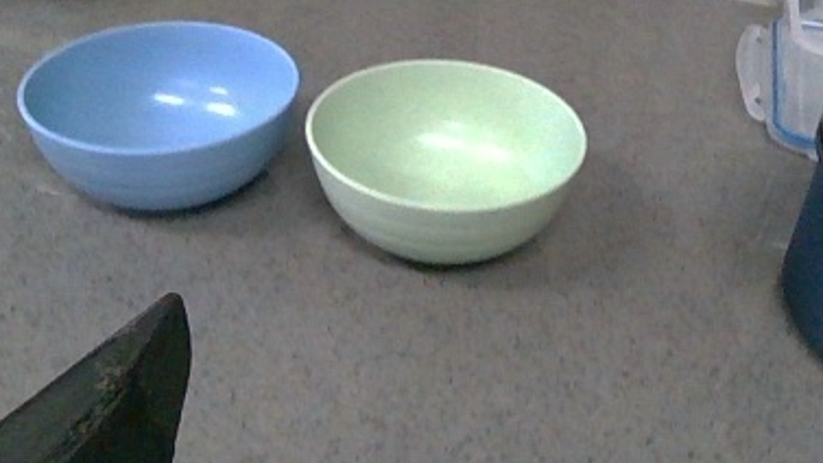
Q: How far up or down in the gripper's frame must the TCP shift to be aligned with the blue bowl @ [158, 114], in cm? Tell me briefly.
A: Go 16.7 cm down.
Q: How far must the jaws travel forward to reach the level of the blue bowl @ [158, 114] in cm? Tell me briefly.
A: About 34.2 cm, forward only.
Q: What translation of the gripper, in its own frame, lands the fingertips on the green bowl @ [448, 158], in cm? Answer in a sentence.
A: It's 1.6 cm to the left, 18.5 cm down and 32.8 cm forward.
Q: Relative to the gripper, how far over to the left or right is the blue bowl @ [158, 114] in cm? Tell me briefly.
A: It's 17.7 cm to the left.
